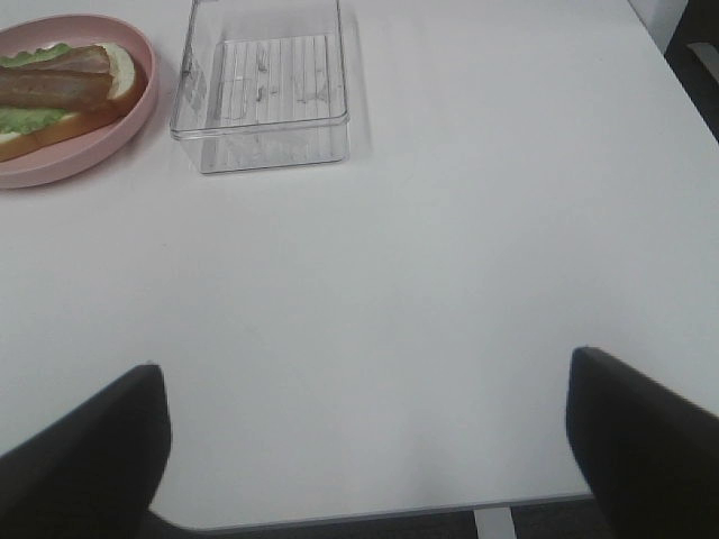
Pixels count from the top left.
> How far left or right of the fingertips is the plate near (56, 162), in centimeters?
left 22.3
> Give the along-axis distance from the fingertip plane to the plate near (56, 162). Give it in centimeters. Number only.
32.8
